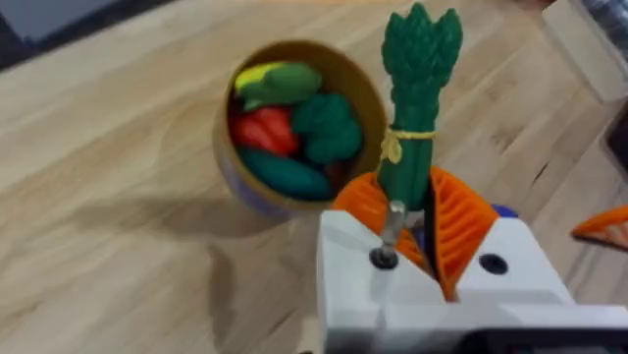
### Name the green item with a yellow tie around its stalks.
A toy bunch of asparagus.

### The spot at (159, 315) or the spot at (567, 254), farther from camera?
the spot at (567, 254)

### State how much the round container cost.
The photo doesn't show what the container cost, so I can't tell.

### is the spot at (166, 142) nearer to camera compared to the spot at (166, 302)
nope

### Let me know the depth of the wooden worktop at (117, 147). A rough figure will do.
324 millimeters

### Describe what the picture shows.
A gripper with orange fingers holds a toy bunch of asparagus above a wooden surface, beside a round container of toy vegetables.

